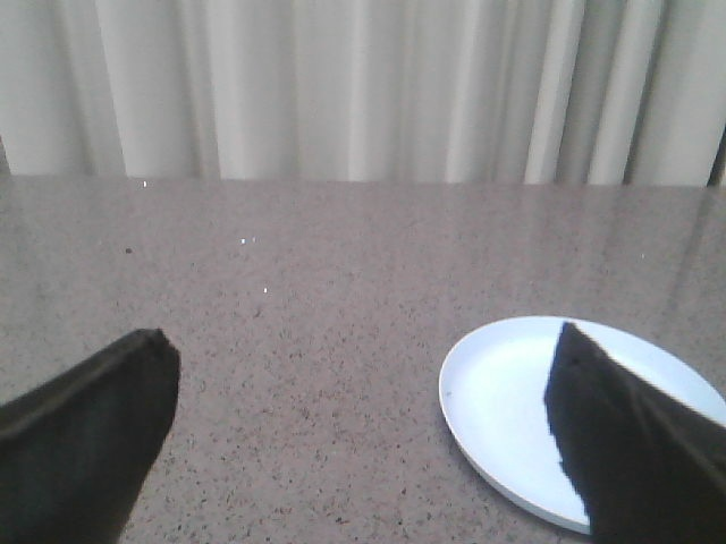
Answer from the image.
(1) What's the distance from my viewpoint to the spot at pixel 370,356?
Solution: 42.9 centimetres
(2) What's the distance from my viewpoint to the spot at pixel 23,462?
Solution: 6.6 centimetres
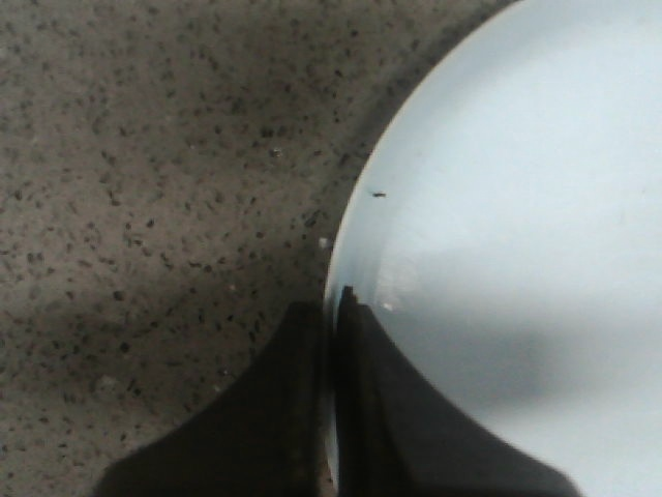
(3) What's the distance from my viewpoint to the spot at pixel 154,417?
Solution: 12.9 centimetres
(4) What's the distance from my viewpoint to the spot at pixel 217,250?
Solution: 13.0 centimetres
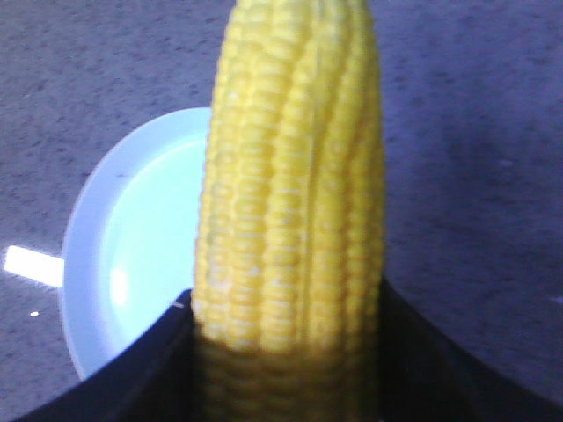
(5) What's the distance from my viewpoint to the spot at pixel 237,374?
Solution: 7.4 centimetres
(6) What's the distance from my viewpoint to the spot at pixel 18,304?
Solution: 30.8 centimetres
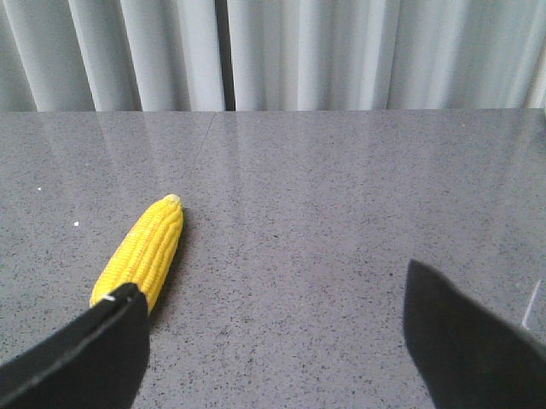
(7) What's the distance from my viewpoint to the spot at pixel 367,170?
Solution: 57.2 centimetres
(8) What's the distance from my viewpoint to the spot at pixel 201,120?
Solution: 73.1 centimetres
